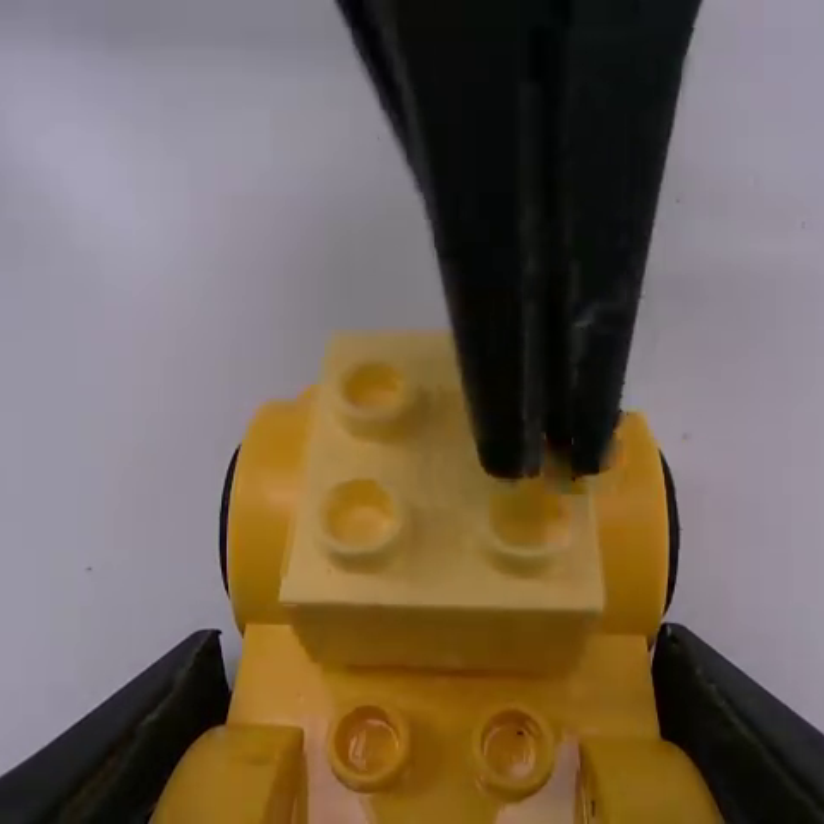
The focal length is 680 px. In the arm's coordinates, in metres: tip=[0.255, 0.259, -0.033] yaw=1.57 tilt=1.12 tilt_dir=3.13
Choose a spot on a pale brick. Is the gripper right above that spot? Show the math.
Pale brick: at (447, 579)
Spot straight below the gripper: (441, 666)
Offset right in the picture ≈ 0.000 m
Offset up in the picture ≈ -0.001 m
Picture right, in the arm's axes = (cos(yaw), sin(yaw)) = (cos(1.57), sin(1.57)) = (0.001, 1.000)
Picture up, in the arm's axes = (-sin(yaw), cos(yaw)) = (-1.000, 0.001)
Move = offset right × picture right + offset up × picture up = 0.000 × (0.001, 1.000) + (-0.001) × (-1.000, 0.001) = (0.001, 0.000) m
Target = tip + move = (0.255, 0.259) + (0.001, 0.000) = (0.256, 0.259) m
Distance to move = √(0.001² + 0.000²) = 0.001 m
Lined up (within 0.02 m)? 0.001 < 0.02, so yes
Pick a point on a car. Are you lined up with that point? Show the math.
Car: at (282, 665)
Spot straight below the gripper: (441, 666)
Offset right in the picture ≈ -0.020 m
Offset up in the picture ≈ -0.004 m
Picture right, in the arm's axes = (cos(yaw), sin(yaw)) = (cos(1.57), sin(1.57)) = (0.001, 1.000)
Picture up, in the arm's axes = (-sin(yaw), cos(yaw)) = (-1.000, 0.001)
Move = offset right × picture right + offset up × picture up = -0.020 × (0.001, 1.000) + (-0.004) × (-1.000, 0.001) = (0.004, -0.020) m
Target = tip + move = (0.255, 0.259) + (0.004, -0.020) = (0.259, 0.239) m
Distance to move = √(0.004² + (-0.020)²) = 0.02040 m
Lined up (within 0.02 m)? 0.02040 ≥ 0.02, so no
